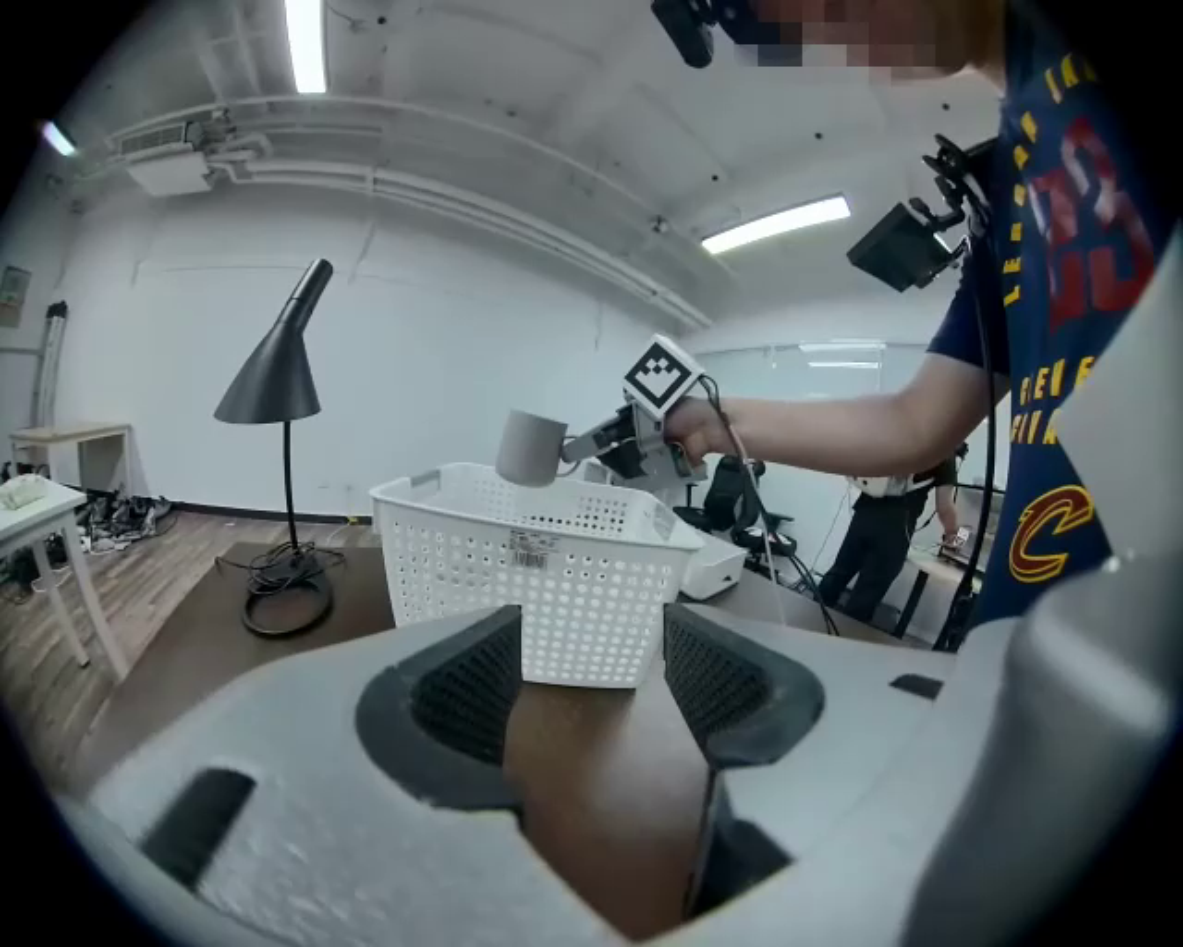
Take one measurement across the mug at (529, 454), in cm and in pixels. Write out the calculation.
Actual size: about 8.9 cm
Edge pixels: (522, 485), (538, 415)
Size in the image = sqrt((538 - 522)^2 + (485 - 415)^2) = 72 px
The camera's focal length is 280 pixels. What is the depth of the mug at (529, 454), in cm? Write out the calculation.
Depth = focal length * actual size / size in the image = 280 * 8.9 / 72 = 34.6 cm
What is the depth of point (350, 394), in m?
1.864
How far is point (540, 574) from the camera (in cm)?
25.7
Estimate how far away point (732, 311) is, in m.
2.985
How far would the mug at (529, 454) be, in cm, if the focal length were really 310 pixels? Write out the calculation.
Depth = focal length * actual size / size in the image = 310 * 8.9 / 72 = 38.3 cm
